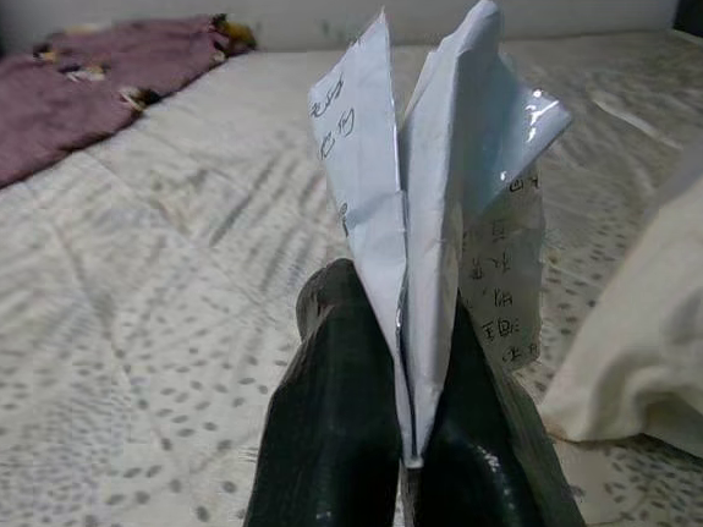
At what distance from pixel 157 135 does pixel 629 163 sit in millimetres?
660

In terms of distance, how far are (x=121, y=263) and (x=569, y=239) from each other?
0.39m

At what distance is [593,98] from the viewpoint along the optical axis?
2.598ft

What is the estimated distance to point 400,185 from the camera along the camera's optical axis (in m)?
0.07

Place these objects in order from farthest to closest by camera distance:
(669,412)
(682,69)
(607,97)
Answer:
(682,69) → (607,97) → (669,412)

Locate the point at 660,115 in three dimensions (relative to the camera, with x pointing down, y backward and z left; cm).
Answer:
(-20.7, -70.2, -43.2)

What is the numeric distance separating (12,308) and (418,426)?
437mm

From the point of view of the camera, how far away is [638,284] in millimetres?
244

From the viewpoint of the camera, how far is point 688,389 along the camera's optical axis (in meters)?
0.21

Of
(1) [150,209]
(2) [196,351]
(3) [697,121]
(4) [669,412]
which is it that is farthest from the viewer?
(3) [697,121]

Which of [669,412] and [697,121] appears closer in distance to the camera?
[669,412]

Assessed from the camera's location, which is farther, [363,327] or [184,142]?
[184,142]

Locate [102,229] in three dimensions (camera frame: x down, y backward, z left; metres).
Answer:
(-0.035, -0.508, 0.257)

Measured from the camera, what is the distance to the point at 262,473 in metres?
0.06

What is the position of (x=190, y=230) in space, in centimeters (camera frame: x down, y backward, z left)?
(-3.2, -49.1, 16.0)

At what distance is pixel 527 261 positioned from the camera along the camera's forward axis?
0.12 meters

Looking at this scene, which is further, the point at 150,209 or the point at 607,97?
the point at 607,97

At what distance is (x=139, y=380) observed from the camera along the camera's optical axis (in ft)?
1.02

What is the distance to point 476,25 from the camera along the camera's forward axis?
7.4 centimetres

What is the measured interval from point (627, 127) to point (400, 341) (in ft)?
2.41

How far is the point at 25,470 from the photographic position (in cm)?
26.2

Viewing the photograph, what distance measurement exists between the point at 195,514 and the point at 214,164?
494 millimetres

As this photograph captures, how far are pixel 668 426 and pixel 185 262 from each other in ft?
1.20
